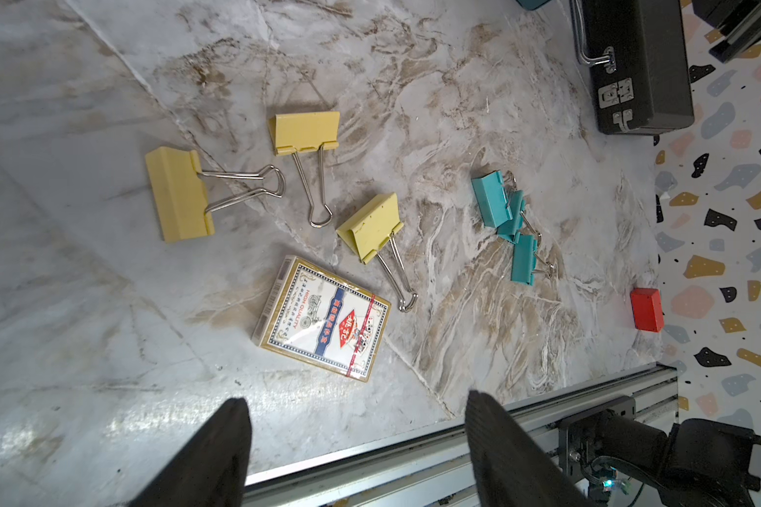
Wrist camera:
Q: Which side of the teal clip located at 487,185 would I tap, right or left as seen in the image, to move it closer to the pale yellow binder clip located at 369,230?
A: right
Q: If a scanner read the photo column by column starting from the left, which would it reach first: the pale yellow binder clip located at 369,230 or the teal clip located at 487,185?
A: the pale yellow binder clip
